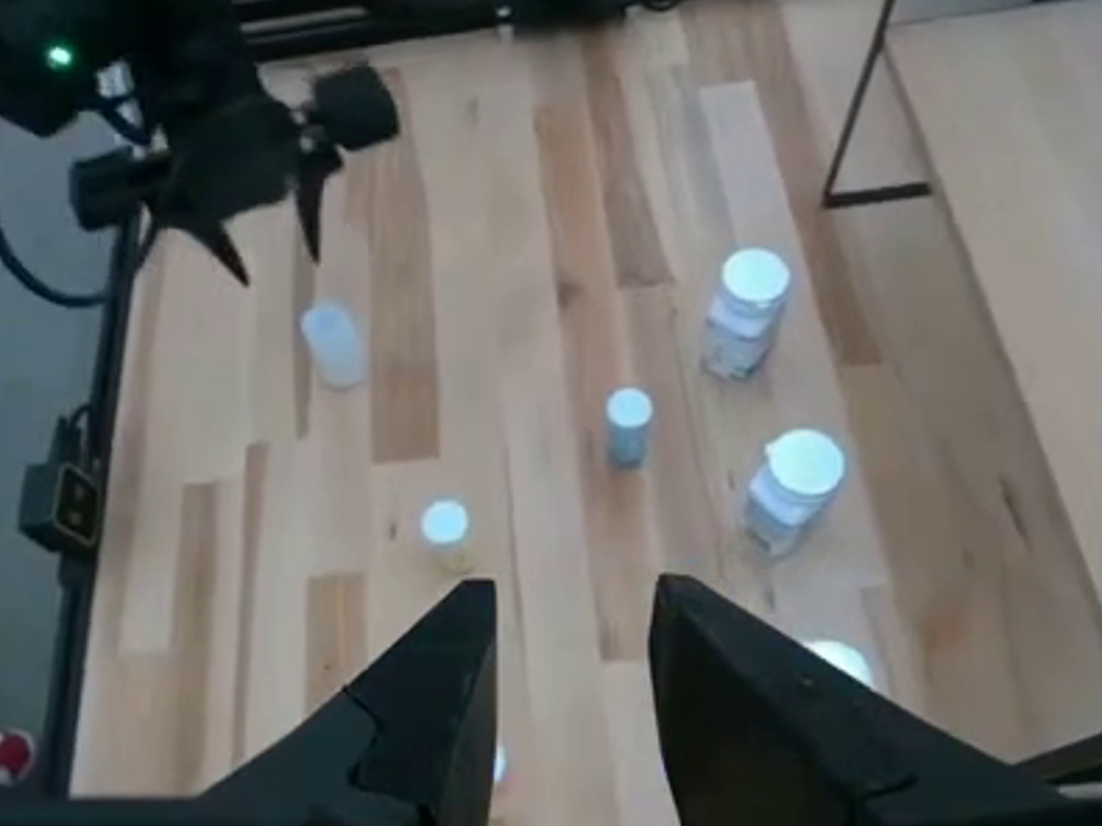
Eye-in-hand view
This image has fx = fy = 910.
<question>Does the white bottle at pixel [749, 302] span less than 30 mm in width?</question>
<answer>no</answer>
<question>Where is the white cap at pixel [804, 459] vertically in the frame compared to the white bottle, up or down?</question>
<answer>down</answer>
